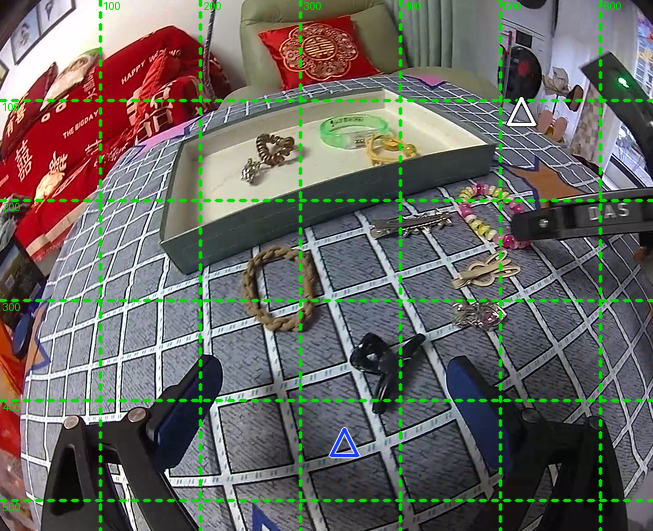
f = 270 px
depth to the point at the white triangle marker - 1.438 metres
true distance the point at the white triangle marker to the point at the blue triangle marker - 2.373 metres
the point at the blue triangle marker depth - 0.105 metres
